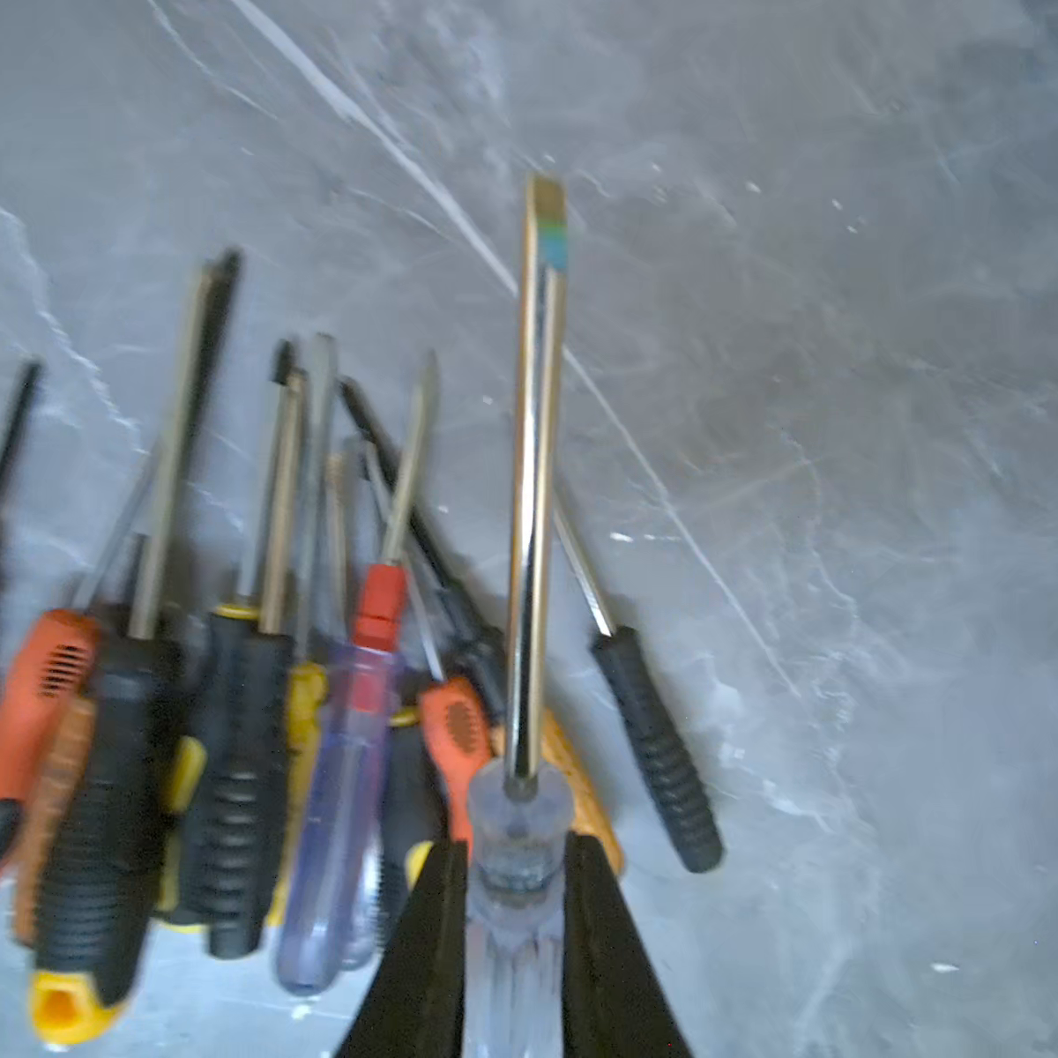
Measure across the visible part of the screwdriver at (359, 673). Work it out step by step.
Physical size ≈ 1.9 cm
Endpoints: (333, 668), (396, 680)
Apparent size = √((396 − 333)² + (680 − 668)²) = 64 px
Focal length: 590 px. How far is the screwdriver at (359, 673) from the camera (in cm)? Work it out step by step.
Distance from the camera = focal length × physical size / apparent size = 590 × 1.9 / 64 = 17.5 cm
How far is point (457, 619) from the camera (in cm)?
18.5
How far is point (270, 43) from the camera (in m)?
0.179
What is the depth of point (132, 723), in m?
0.153
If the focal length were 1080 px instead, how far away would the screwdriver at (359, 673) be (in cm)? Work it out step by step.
Distance from the camera = focal length × physical size / apparent size = 1080 × 1.9 / 64 = 32.1 cm
